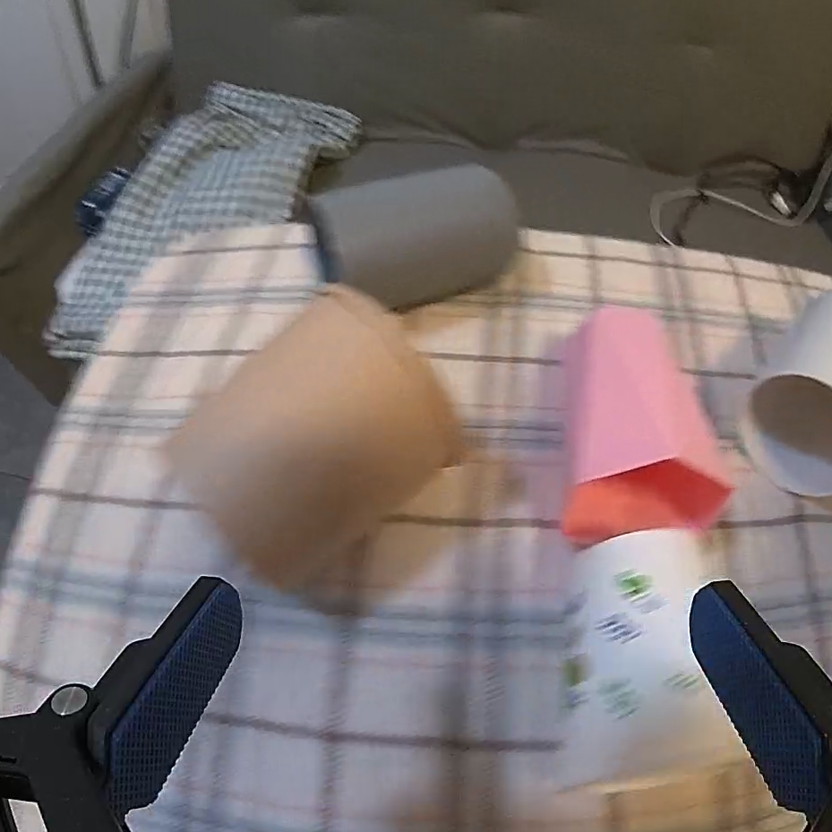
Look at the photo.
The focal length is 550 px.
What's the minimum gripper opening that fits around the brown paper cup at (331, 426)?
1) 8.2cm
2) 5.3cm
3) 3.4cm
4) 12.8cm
1

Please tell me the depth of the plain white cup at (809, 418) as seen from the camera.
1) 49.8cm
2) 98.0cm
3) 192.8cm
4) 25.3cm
4

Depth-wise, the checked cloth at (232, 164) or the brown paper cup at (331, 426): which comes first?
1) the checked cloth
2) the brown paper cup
2

